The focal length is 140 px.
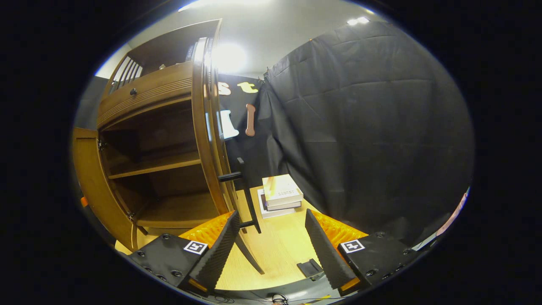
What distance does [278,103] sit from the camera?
116.1 cm

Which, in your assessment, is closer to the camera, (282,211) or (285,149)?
(282,211)

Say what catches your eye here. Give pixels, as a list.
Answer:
- small black block [310,267]

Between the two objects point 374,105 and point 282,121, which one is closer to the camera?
point 374,105

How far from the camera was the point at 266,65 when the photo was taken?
1285mm

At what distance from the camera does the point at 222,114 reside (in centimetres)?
82.6

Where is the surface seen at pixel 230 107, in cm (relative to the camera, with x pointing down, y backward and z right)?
(-42.3, -94.6, -31.7)

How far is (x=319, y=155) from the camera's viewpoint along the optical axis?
0.850 metres

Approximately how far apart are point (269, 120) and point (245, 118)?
0.286m

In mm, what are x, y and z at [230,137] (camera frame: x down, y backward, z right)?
(-129, -805, -256)

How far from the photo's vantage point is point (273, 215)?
0.561 m

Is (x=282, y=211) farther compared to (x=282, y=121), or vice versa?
(x=282, y=121)

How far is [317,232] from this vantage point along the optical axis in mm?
93

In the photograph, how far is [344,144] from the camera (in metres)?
0.678

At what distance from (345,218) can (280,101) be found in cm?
117.0

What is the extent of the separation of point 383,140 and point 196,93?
0.707m

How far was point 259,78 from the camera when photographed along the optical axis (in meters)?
1.335

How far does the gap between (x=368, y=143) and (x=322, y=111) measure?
1.156 ft
